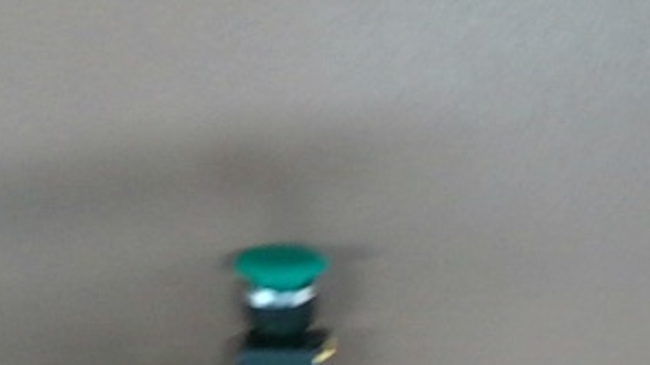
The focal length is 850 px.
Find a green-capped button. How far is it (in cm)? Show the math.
Pixel: (286, 267)
Opposite edges: (236, 267), (326, 267)
Size in the image = 326 - 236 = 90 px
True size ≈ 3.7 cm
Depth = focal length * true size / size in the image = 850 * 3.7 / 90 = 34.9 cm
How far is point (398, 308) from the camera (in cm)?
37.9
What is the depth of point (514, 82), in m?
0.36
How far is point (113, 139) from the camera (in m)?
0.36
